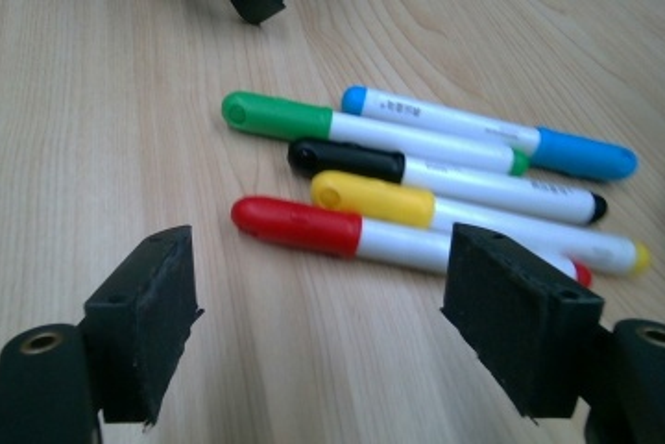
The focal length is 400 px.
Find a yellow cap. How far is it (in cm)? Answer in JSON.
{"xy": [351, 193], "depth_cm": 15.2}
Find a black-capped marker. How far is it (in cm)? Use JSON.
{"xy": [556, 202], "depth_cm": 16.3}
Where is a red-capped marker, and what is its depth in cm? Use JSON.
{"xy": [292, 224], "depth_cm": 14.3}
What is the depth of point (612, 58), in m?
0.241
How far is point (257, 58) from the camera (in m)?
0.206
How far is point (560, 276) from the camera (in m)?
0.072
